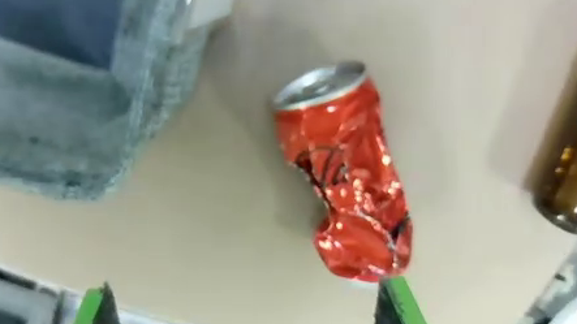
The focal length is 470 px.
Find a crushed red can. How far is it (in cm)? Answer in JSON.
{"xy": [328, 119], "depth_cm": 21.1}
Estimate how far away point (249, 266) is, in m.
0.307
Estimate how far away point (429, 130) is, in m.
0.265
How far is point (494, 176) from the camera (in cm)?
27.9
